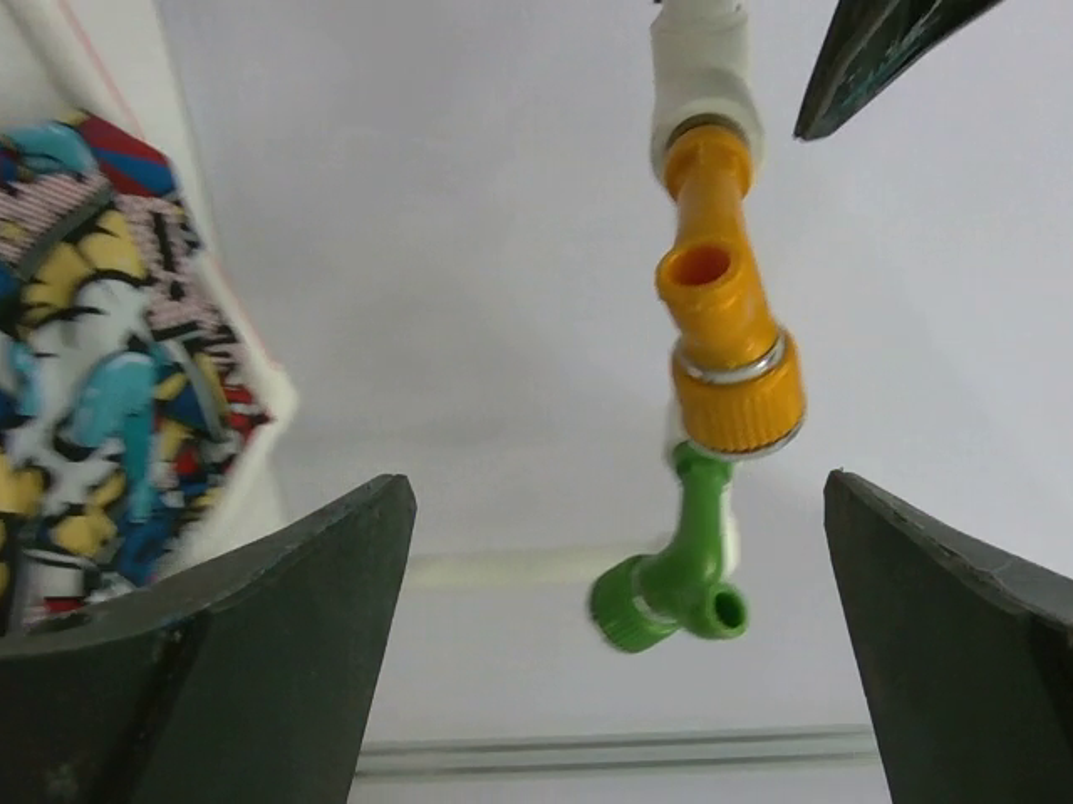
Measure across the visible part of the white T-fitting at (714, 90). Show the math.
Physical size ~ 3.2 cm
Endpoints: (656, 90), (750, 90)
Apparent size = 750 - 656 = 94 px
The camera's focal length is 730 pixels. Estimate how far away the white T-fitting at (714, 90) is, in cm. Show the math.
Distance = focal length * physical size / apparent size = 730 * 3.2 / 94 = 24.9 cm
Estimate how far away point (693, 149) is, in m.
0.232
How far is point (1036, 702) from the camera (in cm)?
7.3
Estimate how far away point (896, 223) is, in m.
0.605
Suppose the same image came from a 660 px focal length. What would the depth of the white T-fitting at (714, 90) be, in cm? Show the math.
Distance = focal length * physical size / apparent size = 660 * 3.2 / 94 = 22.5 cm
